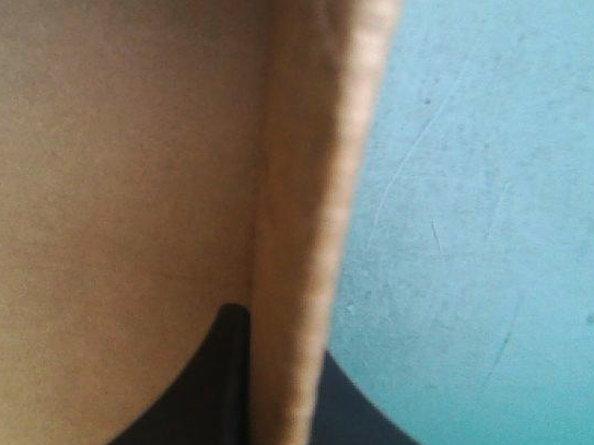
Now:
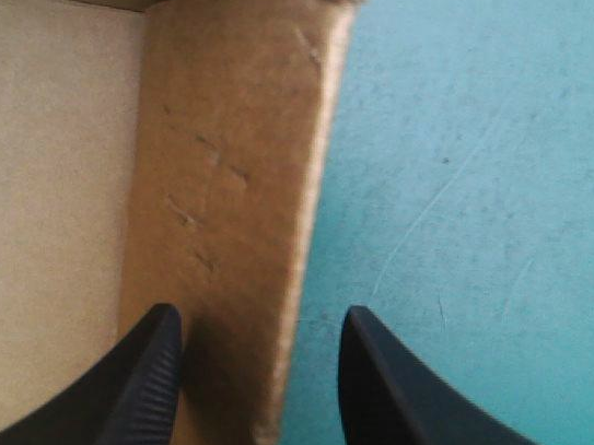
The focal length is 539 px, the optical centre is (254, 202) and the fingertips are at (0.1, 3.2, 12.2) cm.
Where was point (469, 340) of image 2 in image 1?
[462, 260]
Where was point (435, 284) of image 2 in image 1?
[428, 212]
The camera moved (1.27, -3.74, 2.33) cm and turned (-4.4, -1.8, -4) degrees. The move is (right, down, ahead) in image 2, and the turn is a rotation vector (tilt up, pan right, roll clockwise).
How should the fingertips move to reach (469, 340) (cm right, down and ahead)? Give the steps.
In image 1: (462, 260)
Lens distortion: small
Without the rotation = (462, 260) rotated by (4.4, 1.8, 4) degrees = (477, 234)
Disparity in y = 234 − 340 = -106 px
Pixels from centre = 234 − 202 = 32 px
Depth = (focal length × move down − pixels from centre × move ahead) ÷ disparity = (539 × (-3.74) − 32 × 2.33) ÷ (-106) = (-2015.86 − 74.56) ÷ (-106) = -2090.42 ÷ (-106) = 19.7 cm
Right of the camera = (x − centre x) × depth ÷ focal length = (469 − 254) × 19.7 ÷ 539 = 7.9 cm
Down from the camera = (y − centre y) × depth ÷ focal length = (340 − 202) × 19.7 ÷ 539 = 5.0 cm
Offset = (right, down, depth) − fingertips = (7.9, 5.0, 19.7) − (0.1, 3.2, 12.2) = (7.8, 1.8, 7.5) cm
Would closing now pinch that exact spot? no
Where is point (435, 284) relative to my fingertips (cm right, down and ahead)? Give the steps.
In image 1: (428, 212)
Lens distortion: small
Without the rotation = (428, 212) rotated by (4.4, 1.8, 4) degrees = (447, 183)
Disparity in y = 183 − 284 = -101 px
Pixels from centre = 183 − 202 = -19 px
Depth = (focal length × move down − pixels from centre × move ahead) ÷ disparity = (539 × (-3.74) − (-19) × 2.33) ÷ (-101) = (-2015.86 − (-44.27)) ÷ (-101) = -1971.59 ÷ (-101) = 19.5 cm
Right of the camera = (x − centre x) × depth ÷ focal length = (435 − 254) × 19.5 ÷ 539 = 6.5 cm
Down from the camera = (y − centre y) × depth ÷ focal length = (284 − 202) × 19.5 ÷ 539 = 3.0 cm
Offset = (right, down, depth) − fingertips = (6.5, 3.0, 19.5) − (0.1, 3.2, 12.2) = (6.4, -0.2, 7.3) cm
Would closing now pinch that exact spot? no
